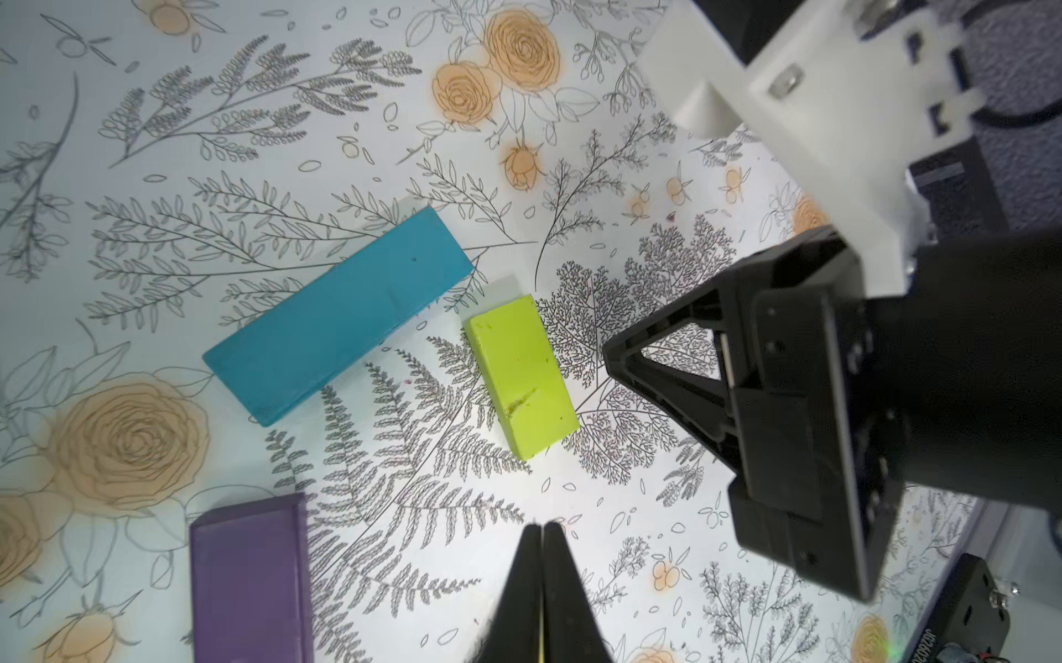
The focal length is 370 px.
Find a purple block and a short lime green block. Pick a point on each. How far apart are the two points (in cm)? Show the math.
Purple block: pixel (248, 579), depth ≈ 11.9 cm
Short lime green block: pixel (519, 375), depth ≈ 15.5 cm
Offset across the image ≈ 10.3 cm
Depth offset = 15.5 - 11.9 = 3.6 cm
Distance = sqrt(offset across the image^2 + depth offset^2) = sqrt(10.3^2 + 3.6^2) = 10.9 cm
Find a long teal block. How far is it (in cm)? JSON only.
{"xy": [339, 315], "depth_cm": 13.3}
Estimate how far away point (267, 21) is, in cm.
14.3
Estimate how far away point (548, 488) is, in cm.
17.2
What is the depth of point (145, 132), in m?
0.127
